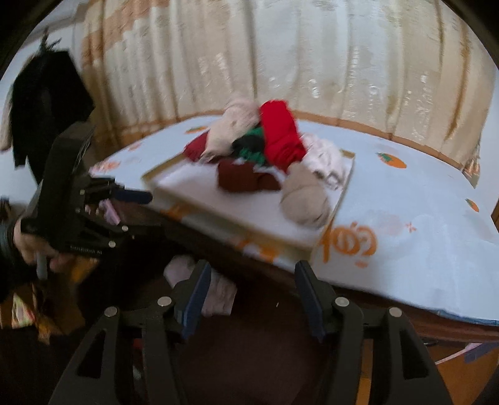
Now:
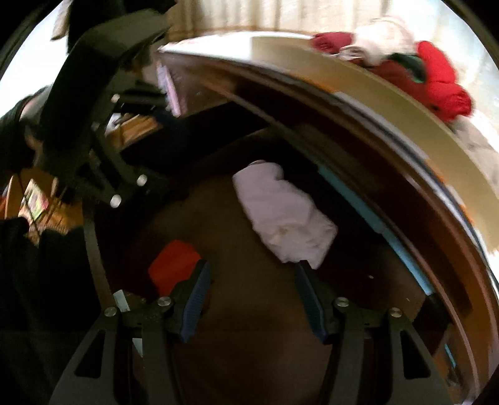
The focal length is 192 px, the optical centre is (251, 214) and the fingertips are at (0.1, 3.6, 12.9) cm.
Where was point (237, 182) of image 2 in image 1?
[167, 276]
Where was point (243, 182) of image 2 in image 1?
[169, 276]
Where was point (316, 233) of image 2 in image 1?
[221, 293]
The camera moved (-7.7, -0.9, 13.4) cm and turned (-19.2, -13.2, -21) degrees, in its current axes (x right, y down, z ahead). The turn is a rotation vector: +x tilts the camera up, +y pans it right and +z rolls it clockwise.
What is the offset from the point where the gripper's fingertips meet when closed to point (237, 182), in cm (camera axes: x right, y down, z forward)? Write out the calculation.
Match in image 1: (167, 276)
Lens distortion: too large to triangulate
Depth by eye: about 21.1 cm
Right of the camera = (x - centre x) * depth / focal length = (237 - 251) * 21.1 / 192 = -1.5 cm
Down from the camera = (y - centre y) * depth / focal length = (182 - 214) * 21.1 / 192 = -3.5 cm
From the fingertips = (right, down, depth) - fingertips = (-1.5, -3.5, 21.1) - (0.1, 3.6, 12.9) = (-1.6, -7.1, 8.2) cm
Between the fingers? no
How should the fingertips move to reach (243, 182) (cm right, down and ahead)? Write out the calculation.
Match in image 1: (169, 276)
Lens distortion: too large to triangulate
Depth by eye: about 20.9 cm
Right of the camera = (x - centre x) * depth / focal length = (243 - 251) * 20.9 / 192 = -0.9 cm
Down from the camera = (y - centre y) * depth / focal length = (182 - 214) * 20.9 / 192 = -3.5 cm
From the fingertips = (right, down, depth) - fingertips = (-0.9, -3.5, 20.9) - (0.1, 3.6, 12.9) = (-1.0, -7.1, 8.0) cm
Between the fingers? no
